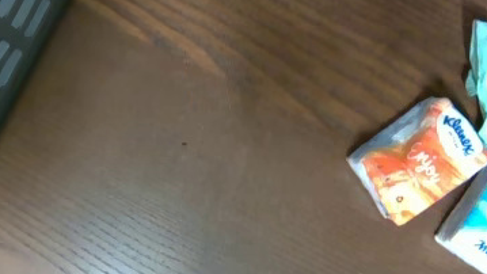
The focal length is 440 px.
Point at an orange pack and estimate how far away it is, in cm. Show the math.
Location: (423, 155)
Endpoints: (370, 192), (468, 123)
Span in pixels = sqrt((468 - 370)^2 + (192 - 123)^2) = 120 px
Real span ≈ 7.4 cm
Depth = focal length * real span / span in pixels = 440 * 7.4 / 120 = 27.1 cm
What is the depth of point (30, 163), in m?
0.326
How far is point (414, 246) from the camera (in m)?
0.308
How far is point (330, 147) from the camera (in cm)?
31.1
